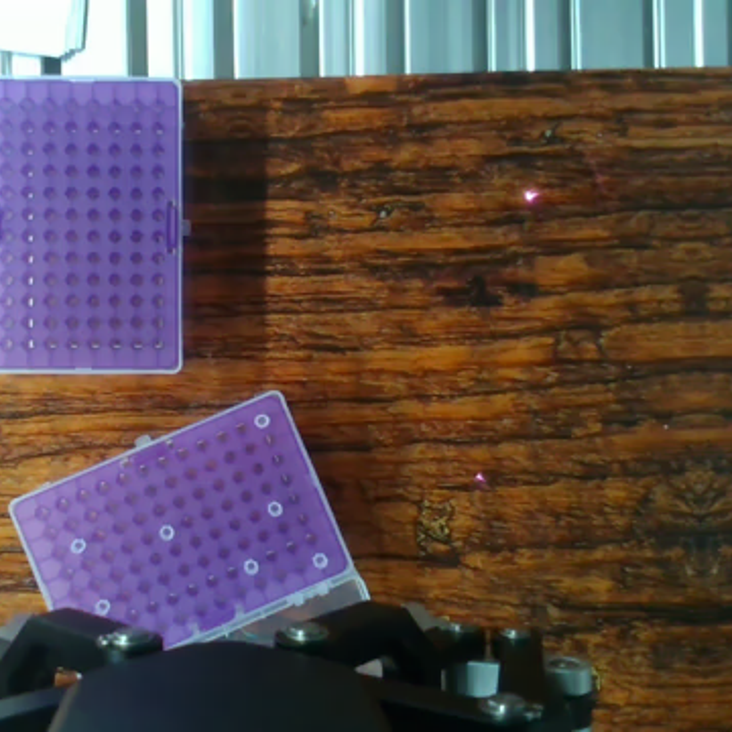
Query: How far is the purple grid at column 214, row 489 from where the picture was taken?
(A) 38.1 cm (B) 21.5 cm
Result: A
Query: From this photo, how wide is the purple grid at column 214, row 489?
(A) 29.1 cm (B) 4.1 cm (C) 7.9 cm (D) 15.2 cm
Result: C
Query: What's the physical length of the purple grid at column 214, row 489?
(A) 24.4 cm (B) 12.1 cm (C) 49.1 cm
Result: B
